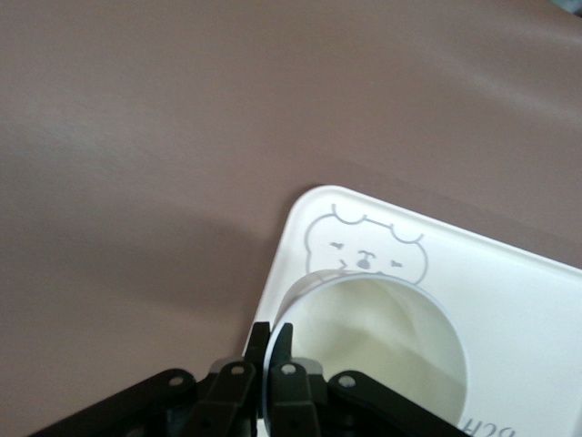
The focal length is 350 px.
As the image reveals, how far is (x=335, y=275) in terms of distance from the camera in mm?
180

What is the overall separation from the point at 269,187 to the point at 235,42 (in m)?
0.114

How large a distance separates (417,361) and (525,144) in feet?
0.726

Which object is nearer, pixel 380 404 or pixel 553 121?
pixel 380 404

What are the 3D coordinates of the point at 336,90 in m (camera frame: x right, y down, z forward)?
(0.034, -0.104, 0.277)

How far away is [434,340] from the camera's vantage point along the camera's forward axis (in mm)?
161

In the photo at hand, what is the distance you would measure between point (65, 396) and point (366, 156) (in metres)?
0.302

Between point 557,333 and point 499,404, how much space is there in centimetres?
7.9

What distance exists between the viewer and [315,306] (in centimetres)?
20.1

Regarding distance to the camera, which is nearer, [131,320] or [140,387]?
[140,387]

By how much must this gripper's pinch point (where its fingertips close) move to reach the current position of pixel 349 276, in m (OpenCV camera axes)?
(0.035, -0.038, -0.007)

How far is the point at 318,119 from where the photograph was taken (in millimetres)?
277

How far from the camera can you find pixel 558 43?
0.945ft

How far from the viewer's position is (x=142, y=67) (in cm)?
26.5

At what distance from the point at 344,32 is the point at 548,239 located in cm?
24.2

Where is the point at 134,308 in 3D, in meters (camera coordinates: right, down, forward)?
(-0.125, 0.067, 0.273)

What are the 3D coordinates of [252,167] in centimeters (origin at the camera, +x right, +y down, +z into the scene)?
(-3.2, -4.3, 27.5)

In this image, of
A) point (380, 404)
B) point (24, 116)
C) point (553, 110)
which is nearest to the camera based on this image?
point (380, 404)

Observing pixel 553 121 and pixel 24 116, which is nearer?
pixel 24 116

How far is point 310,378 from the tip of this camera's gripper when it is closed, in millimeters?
44

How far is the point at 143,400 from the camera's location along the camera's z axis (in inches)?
3.95

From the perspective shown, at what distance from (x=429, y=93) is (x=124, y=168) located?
0.248 meters

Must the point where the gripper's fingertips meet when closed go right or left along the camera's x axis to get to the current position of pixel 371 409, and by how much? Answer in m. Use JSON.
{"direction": "right", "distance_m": 0.032}

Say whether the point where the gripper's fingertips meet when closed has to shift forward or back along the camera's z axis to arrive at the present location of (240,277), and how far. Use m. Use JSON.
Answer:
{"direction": "forward", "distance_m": 0.114}

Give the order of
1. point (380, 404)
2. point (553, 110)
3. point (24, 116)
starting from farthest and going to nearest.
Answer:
point (553, 110), point (24, 116), point (380, 404)

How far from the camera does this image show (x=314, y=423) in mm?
86

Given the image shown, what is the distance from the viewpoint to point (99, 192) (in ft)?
0.877
